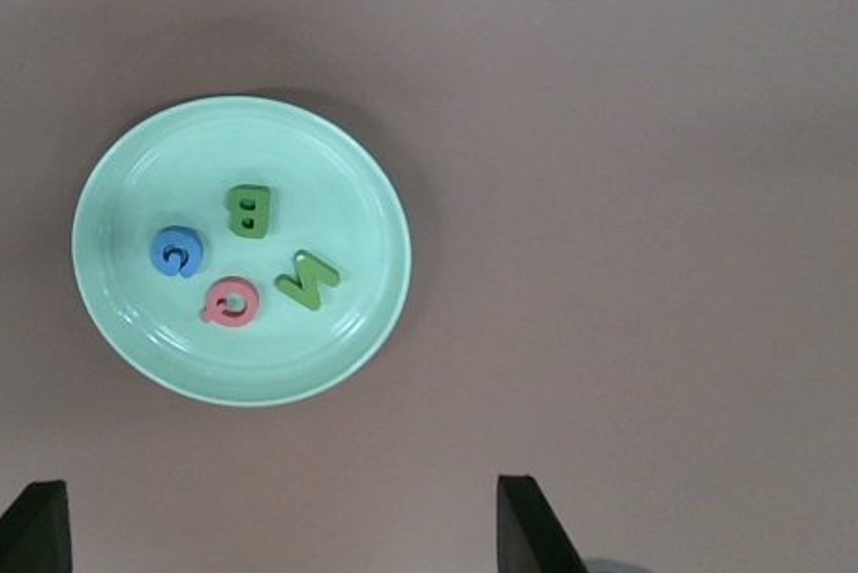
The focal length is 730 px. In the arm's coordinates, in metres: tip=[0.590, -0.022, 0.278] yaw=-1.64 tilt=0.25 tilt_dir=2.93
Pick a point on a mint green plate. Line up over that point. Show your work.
Mint green plate: at (169, 171)
Where the gripper would land: (322, 161)
Offset right in the picture ≈ -0.091 m
Offset up in the picture ≈ -0.006 m
Picture right, in the arm's axes = (cos(yaw), sin(yaw)) = (cos(-1.64), sin(-1.64)) = (-0.069, -0.998)
Picture up, in the arm's axes = (-sin(yaw), cos(yaw)) = (0.998, -0.069)
Move = offset right × picture right + offset up × picture up = -0.091 × (-0.069, -0.998) + (-0.006) × (0.998, -0.069) = (0.000, 0.091) m
Goal = tip + move = (0.590, -0.022) + (0.000, 0.091) = (0.590, 0.069) m
Length of the move = √(0.000² + 0.091²) = 0.091 m
Lined up before moving (within 0.02 m)? 0.091 ≥ 0.02, so no
